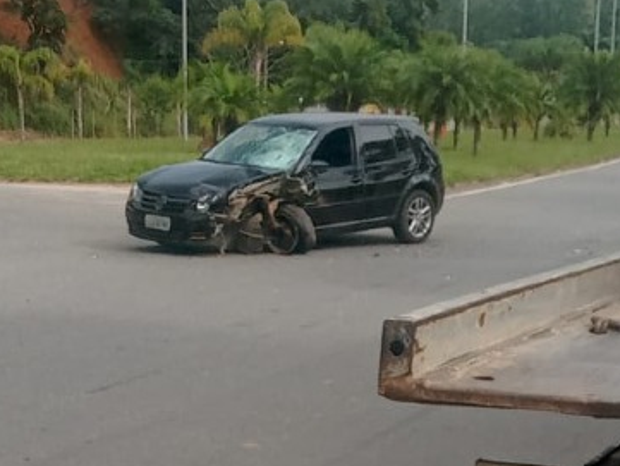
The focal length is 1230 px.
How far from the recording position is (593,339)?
136 inches

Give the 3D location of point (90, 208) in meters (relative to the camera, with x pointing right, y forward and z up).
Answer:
(-3.54, 19.60, 0.39)

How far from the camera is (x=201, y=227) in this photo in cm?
1363

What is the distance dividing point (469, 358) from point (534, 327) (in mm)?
525

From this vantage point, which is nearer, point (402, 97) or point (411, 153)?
point (411, 153)

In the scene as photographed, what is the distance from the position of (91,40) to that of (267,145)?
47144mm

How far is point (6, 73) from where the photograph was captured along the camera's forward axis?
153 ft

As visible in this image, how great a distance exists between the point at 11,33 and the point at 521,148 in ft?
79.9

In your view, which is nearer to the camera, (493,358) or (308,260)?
(493,358)

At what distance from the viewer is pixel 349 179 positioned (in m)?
15.1

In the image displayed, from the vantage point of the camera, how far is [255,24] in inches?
1648

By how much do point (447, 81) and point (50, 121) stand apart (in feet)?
66.2

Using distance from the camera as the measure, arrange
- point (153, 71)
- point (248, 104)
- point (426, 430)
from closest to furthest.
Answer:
point (426, 430) → point (248, 104) → point (153, 71)

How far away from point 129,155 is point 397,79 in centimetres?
952

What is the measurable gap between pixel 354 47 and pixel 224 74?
4.42 meters

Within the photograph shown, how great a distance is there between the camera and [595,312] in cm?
389

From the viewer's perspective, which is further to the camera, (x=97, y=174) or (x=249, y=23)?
(x=249, y=23)

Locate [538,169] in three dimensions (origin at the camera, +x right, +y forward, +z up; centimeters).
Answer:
(617, 3339, 172)

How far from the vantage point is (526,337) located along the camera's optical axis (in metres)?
3.45

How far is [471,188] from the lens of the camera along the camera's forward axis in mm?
26643

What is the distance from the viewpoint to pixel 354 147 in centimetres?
1531

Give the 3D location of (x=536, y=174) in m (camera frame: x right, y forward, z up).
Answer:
(5.92, 32.29, 1.53)

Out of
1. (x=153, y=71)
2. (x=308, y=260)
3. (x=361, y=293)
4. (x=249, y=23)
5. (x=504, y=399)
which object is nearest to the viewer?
(x=504, y=399)
